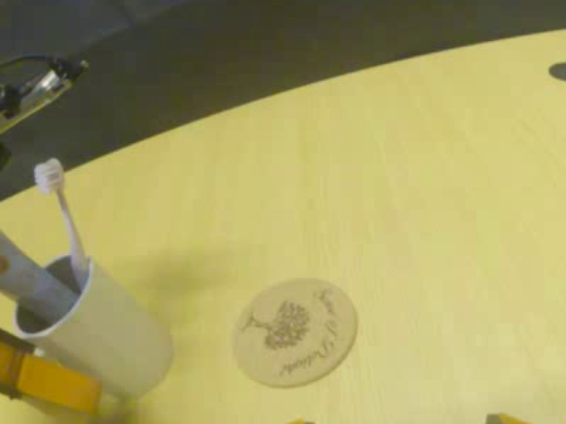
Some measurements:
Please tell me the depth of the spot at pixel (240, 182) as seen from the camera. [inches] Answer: Approx. 19.6 in
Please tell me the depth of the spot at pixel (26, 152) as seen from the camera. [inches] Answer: Approx. 29.6 in
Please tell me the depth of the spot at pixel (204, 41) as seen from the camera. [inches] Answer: Approx. 23.3 in
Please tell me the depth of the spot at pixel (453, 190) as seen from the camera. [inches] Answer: Approx. 14.5 in
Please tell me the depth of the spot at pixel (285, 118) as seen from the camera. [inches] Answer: Approx. 22.8 in
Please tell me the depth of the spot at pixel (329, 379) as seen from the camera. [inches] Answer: Approx. 11.0 in
